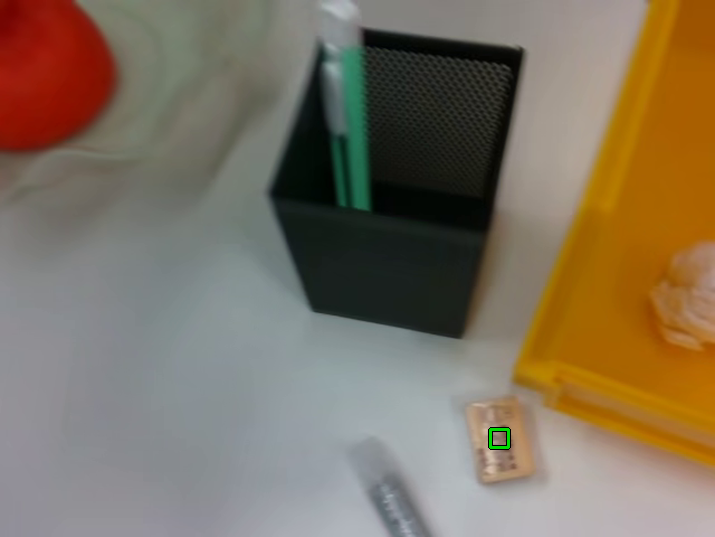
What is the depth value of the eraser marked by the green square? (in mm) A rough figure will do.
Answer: 273
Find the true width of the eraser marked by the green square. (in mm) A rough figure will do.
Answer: 22
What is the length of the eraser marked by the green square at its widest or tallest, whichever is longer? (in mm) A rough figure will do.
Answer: 31
